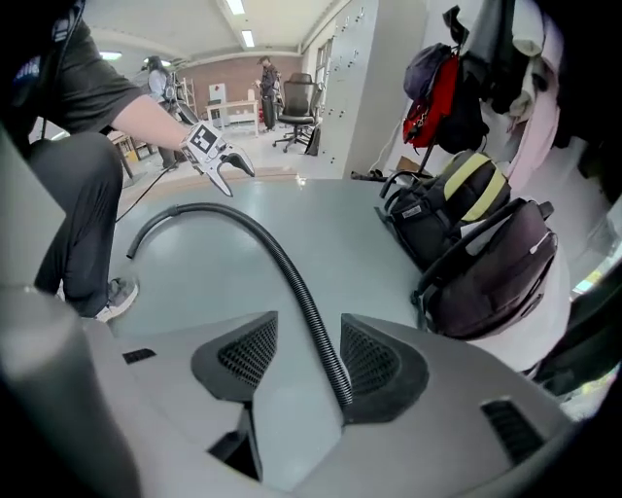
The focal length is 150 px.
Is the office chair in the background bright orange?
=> No, the office chair in the background is black.
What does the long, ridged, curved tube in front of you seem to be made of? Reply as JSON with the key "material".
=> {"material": "plastic"}
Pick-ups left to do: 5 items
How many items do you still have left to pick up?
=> You have 5 items left to pick up.
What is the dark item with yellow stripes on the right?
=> A backpack
For this image, is the hose at (306, 302) less than 50 centimeters away from the camera?
=> Yes
